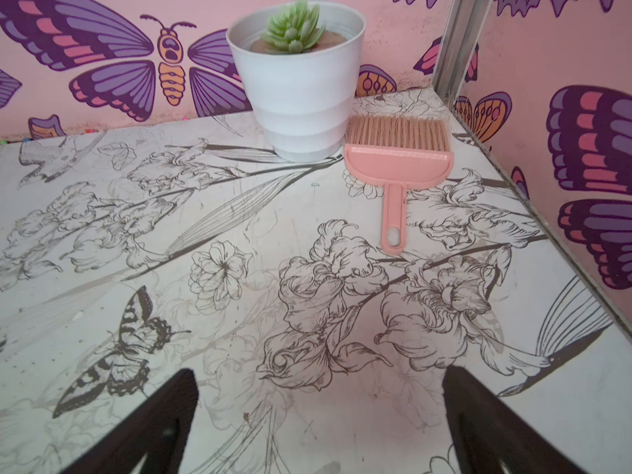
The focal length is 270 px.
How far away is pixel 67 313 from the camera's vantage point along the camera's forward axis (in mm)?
220

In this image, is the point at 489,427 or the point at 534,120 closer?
the point at 489,427

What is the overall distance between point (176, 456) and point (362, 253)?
18.2 centimetres

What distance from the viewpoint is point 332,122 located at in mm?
265

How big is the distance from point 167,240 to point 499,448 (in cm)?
27.4

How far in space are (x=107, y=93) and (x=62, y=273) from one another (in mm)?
259

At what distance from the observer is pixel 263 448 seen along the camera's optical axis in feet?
0.540

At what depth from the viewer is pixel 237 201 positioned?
0.929 feet

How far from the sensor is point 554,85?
0.859ft

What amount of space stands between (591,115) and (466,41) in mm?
201

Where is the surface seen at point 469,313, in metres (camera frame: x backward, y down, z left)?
(-0.202, 0.055, -0.117)

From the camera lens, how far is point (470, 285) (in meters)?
0.214

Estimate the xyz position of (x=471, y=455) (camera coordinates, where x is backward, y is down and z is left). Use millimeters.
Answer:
(-82, 62, -47)

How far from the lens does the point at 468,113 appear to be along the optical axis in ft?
1.284

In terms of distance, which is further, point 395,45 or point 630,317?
point 395,45

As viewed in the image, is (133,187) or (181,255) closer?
(181,255)

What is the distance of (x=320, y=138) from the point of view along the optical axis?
0.275 m
